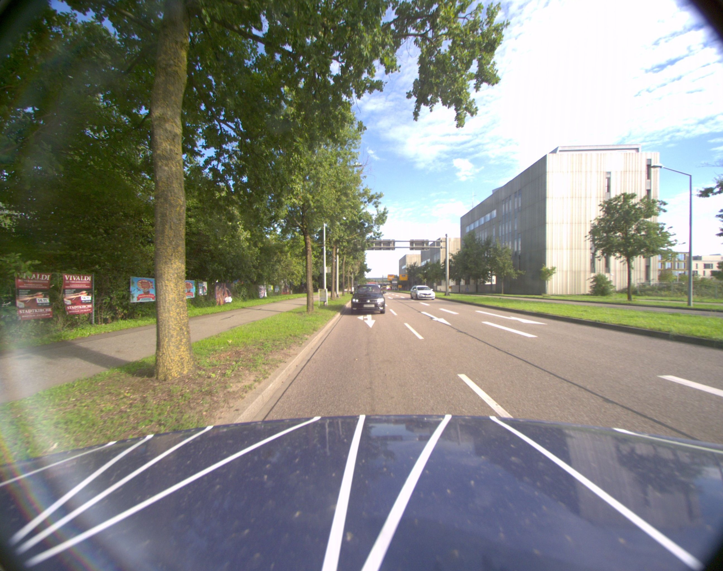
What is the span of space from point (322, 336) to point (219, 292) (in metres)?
14.8

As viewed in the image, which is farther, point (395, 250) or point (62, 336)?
point (395, 250)

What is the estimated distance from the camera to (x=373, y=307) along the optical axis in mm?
13543

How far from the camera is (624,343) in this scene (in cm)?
683

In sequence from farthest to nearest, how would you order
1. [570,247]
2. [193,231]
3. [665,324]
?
[570,247]
[193,231]
[665,324]

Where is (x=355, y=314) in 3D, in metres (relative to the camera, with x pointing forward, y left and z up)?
(13.83, 0.42, -1.40)

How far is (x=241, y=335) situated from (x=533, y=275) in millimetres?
51015

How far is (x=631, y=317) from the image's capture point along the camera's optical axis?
959 centimetres

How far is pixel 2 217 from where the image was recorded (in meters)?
9.39

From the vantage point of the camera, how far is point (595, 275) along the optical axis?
1516 inches

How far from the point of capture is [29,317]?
634cm

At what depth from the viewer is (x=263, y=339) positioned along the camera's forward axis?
738cm

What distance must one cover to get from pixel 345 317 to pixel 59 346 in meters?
9.67

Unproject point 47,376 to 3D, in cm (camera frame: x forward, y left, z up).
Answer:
(446, 555, -155)

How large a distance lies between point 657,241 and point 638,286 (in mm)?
25515

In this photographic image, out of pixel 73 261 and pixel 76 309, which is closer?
pixel 76 309

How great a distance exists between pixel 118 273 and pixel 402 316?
12.8m

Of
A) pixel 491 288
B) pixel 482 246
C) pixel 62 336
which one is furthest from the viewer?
pixel 491 288

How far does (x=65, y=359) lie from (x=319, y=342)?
5.49 m

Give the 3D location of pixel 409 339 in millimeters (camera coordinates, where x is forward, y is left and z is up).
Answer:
(7966, -1473, -1590)

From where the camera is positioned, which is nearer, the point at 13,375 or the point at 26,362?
the point at 13,375

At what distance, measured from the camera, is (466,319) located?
11818 mm

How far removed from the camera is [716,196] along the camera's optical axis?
16.2 m
